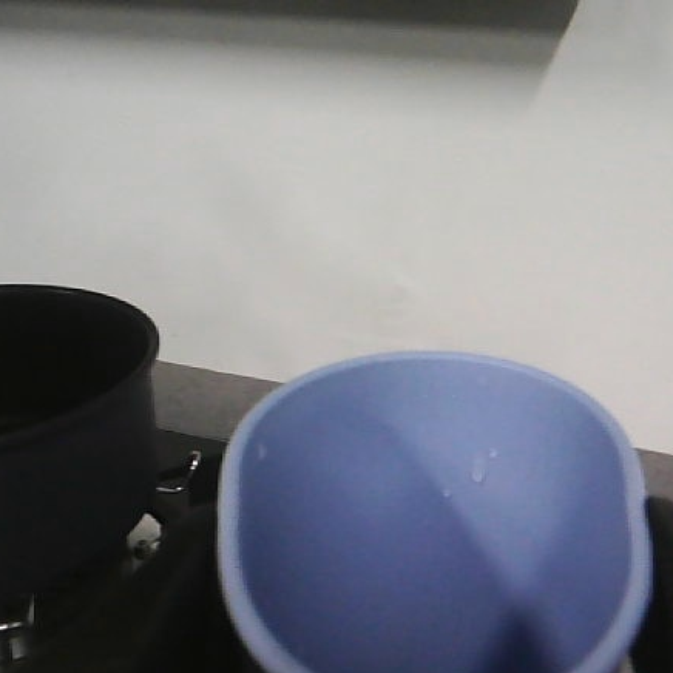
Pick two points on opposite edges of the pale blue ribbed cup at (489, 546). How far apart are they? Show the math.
Physical size ≈ 5.8 cm
Edge pixels: (219, 546), (649, 546)
Size in the image = 649 − 219 = 430 px
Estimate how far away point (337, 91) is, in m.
0.529
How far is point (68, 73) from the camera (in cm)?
57.9
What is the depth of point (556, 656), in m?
0.124
